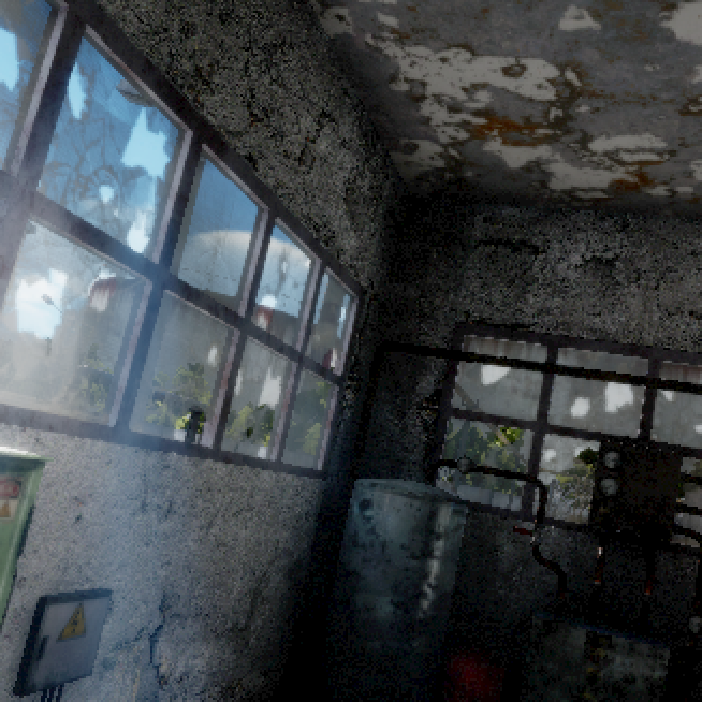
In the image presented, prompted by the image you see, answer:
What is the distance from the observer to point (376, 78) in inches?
295

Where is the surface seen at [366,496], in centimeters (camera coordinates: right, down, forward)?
(20, 173, 799)

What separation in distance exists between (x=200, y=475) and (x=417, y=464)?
4.05m

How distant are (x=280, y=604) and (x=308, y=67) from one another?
5690mm

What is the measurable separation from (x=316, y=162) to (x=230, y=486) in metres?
3.36

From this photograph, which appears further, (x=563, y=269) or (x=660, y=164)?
(x=563, y=269)

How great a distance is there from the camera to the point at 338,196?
7757 mm

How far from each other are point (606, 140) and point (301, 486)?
17.0 feet

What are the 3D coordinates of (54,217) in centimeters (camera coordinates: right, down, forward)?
(-171, -76, 415)

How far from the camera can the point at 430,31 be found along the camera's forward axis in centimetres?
655

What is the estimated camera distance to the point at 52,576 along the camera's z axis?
4.42 meters

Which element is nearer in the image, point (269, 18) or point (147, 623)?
point (147, 623)

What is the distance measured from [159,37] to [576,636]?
6828mm

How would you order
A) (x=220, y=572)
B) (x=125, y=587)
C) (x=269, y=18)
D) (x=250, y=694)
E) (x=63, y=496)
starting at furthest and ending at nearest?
(x=250, y=694), (x=220, y=572), (x=269, y=18), (x=125, y=587), (x=63, y=496)

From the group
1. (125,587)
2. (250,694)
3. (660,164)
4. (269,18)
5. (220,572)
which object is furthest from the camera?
(660,164)

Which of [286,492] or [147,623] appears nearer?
[147,623]

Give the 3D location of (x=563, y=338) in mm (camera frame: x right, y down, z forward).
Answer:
(2877, -155, 9067)

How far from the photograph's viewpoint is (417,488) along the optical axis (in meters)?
7.89

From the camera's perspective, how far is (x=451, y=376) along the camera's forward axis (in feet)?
31.0

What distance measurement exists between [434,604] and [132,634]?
143 inches

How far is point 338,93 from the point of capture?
741 cm

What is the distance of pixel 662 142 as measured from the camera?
739 centimetres

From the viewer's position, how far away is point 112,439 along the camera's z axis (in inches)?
191
